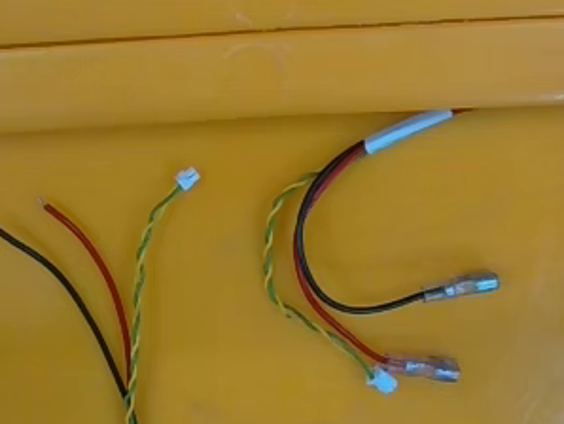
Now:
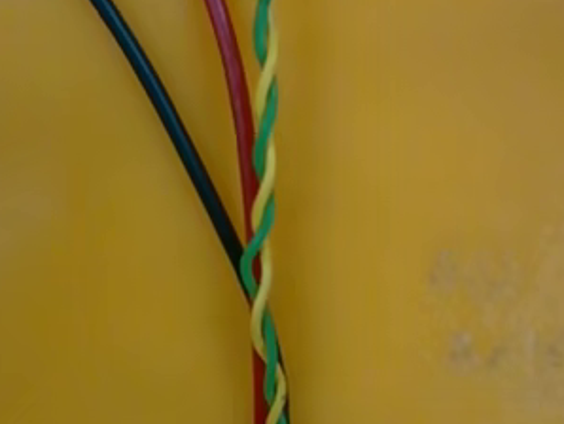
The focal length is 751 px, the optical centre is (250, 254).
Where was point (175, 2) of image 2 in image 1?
[108, 319]
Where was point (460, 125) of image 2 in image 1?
[200, 365]
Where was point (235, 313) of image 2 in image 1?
[122, 414]
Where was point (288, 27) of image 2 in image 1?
[145, 330]
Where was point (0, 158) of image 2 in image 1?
[46, 356]
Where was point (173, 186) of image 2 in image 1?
[103, 371]
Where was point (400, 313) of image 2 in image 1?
[180, 420]
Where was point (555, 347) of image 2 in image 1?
out of view
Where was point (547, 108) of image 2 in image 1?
[229, 363]
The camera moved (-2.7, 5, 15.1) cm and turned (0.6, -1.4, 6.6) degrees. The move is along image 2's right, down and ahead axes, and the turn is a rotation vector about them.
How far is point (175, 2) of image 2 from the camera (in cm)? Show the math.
In image 1: (108, 319)
Lens distortion: small
Without the rotation = (108, 319) rotated by (-0.6, 1.4, -6.6) degrees = (136, 341)
Parallax in y = 341 - 2 = 339 px
Pixels from centre = 341 - 254 = 87 px
Depth = (focal length · move down - pixels from centre · move ahead) / parallax = (751 · 5 - 87 · 15.1) / 339 = (3755 - 1313.7) / 339 = 2441.3 / 339 = 7.2 cm
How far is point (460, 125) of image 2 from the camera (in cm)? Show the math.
In image 1: (200, 365)
Lens distortion: small
Without the rotation = (200, 365) rotated by (-0.6, 1.4, -6.6) degrees = (232, 377)
Parallax in y = 377 - 125 = 252 px
Pixels from centre = 377 - 254 = 123 px
Depth = (focal length · move down - pixels from centre · move ahead) / parallax = (751 · 5 - 123 · 15.1) / 252 = (3755 - 1857.3) / 252 = 1897.7 / 252 = 7.5 cm
